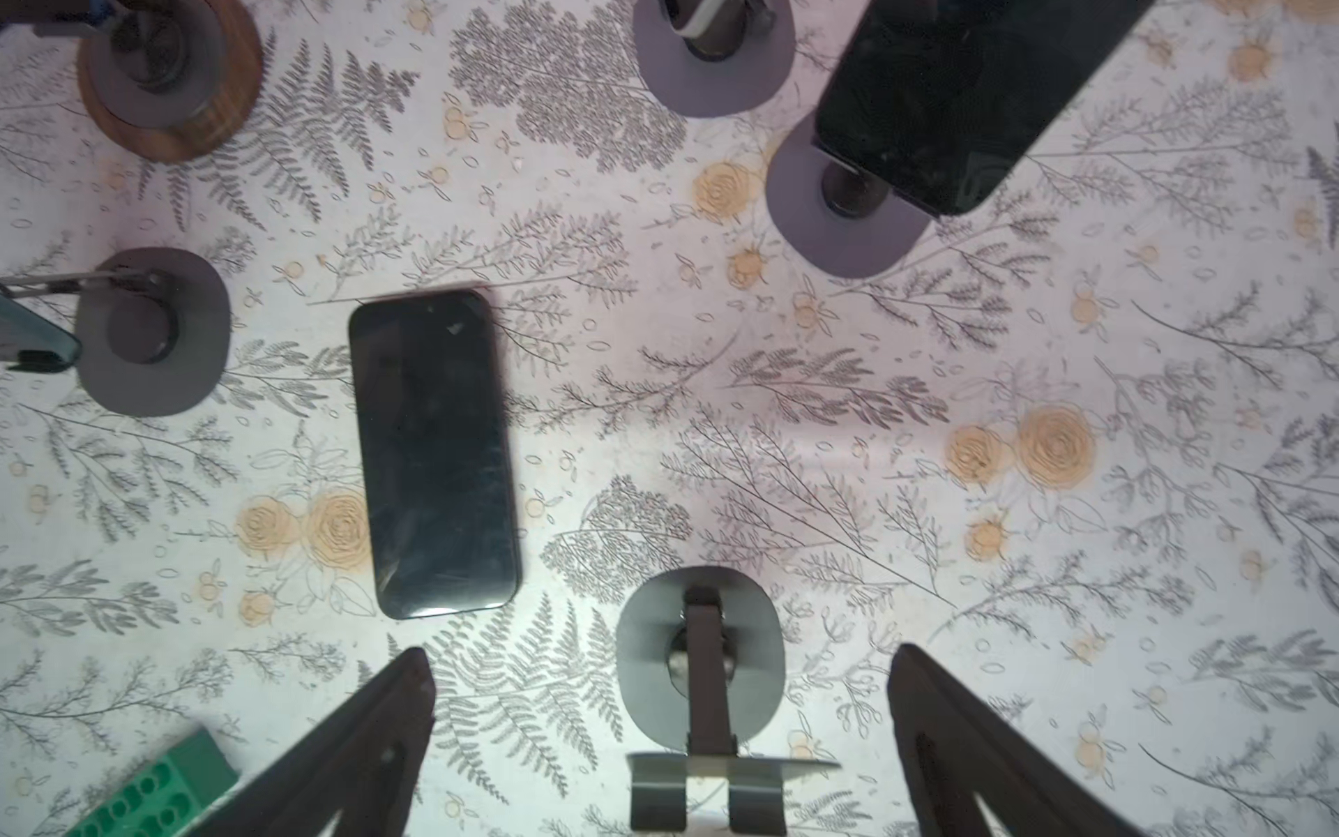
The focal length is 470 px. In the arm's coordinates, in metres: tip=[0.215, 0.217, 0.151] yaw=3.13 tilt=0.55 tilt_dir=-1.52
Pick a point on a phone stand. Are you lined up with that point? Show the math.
Phone stand: at (713, 74)
Going straight down, the gripper lands at: (667, 538)
Gap right in the image: about 0.025 m
Gap up in the image: about 0.223 m
Image right, in the arm's axes = (cos(yaw), sin(yaw)) = (cos(3.13), sin(3.13)) = (-1.000, 0.012)
Image up, in the arm's axes = (-sin(yaw), cos(yaw)) = (-0.012, -1.000)
Move = gap right * image right + gap up * image up = 0.025 * (-1.000, 0.012) + 0.223 * (-0.012, -1.000) = (-0.028, -0.223) m
Target = tip + move = (0.215, 0.217) + (-0.028, -0.223) = (0.187, -0.006) m
Distance to move = sqrt((-0.028)^2 + (-0.223)^2) = 0.225 m
Lined up (within 0.02 m)? 0.225 >= 0.02, so no
